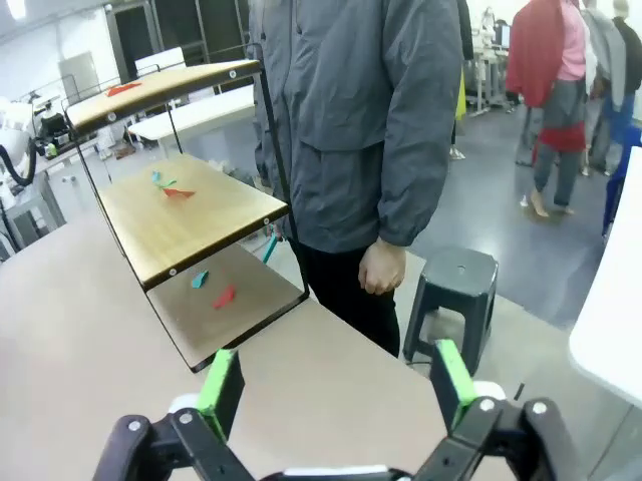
The direct distance between point column 449, row 253 and the dark stool at column 456, row 291 works out to 0.200 m.
The camera sees the dark stool at column 456, row 291 at a depth of 1.140 m.
The camera sees point column 158, row 55 at a depth of 4.280 m.
From the lens, point column 379, row 352 is about 0.450 m away.
Looking at point column 117, row 298 and point column 449, row 253, the one further back is point column 449, row 253.
The distance from point column 534, row 54 to point column 379, row 352 is 2.026 m.
Depth-wise, of point column 301, row 213 and point column 534, row 54, the nearer is point column 301, row 213.
The camera is separated from point column 281, row 359 by 0.458 m.
